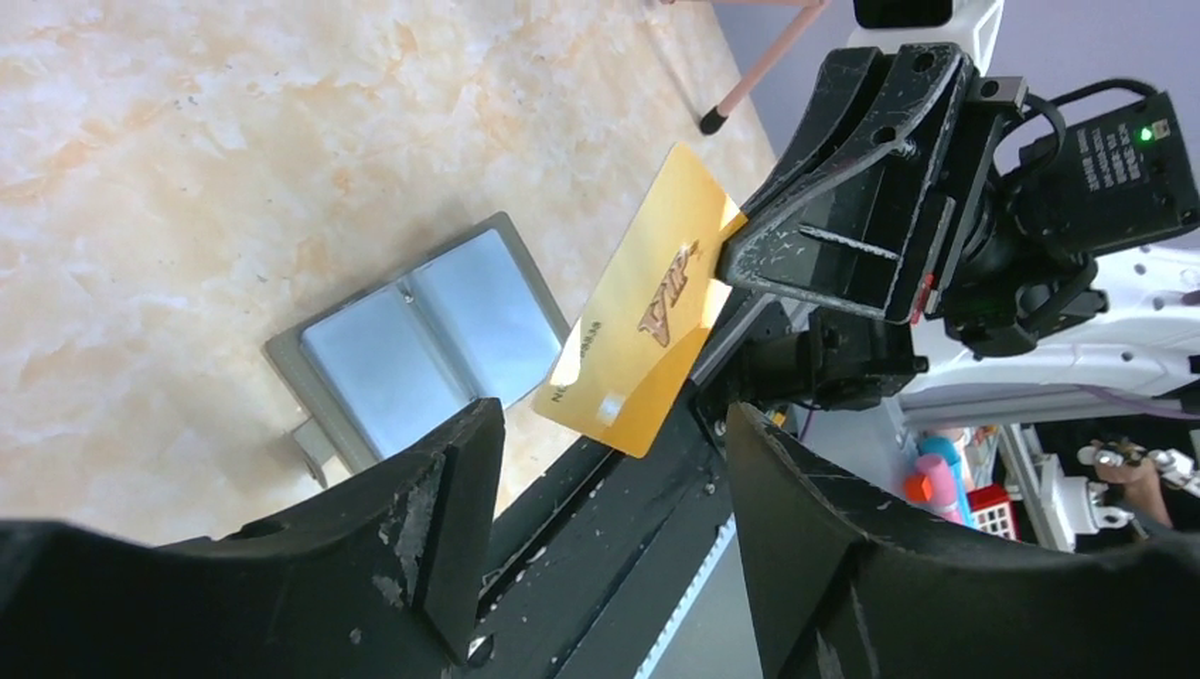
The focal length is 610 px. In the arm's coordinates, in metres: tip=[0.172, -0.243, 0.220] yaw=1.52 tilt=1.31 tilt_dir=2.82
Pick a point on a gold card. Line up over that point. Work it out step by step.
Gold card: at (606, 395)
Spot straight below the gripper: (308, 479)
Offset right in the picture ≈ 0.018 m
Offset up in the picture ≈ 0.012 m
Picture right, in the arm's axes = (cos(yaw), sin(yaw)) = (cos(1.52), sin(1.52)) = (0.051, 0.999)
Picture up, in the arm's axes = (-sin(yaw), cos(yaw)) = (-0.999, 0.051)
Move = offset right * picture right + offset up * picture up = 0.018 * (0.051, 0.999) + 0.012 * (-0.999, 0.051) = (-0.011, 0.019) m
Target = tip + move = (0.172, -0.243) + (-0.011, 0.019) = (0.161, -0.224) m
Distance to move = sqrt((-0.011)^2 + 0.019^2) = 0.022 m
Lined up to begin with (within 0.02 m)? 0.022 >= 0.02, so no
